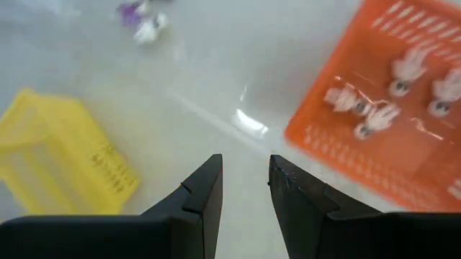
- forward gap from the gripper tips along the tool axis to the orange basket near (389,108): 0.08 m
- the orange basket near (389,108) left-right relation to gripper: Right
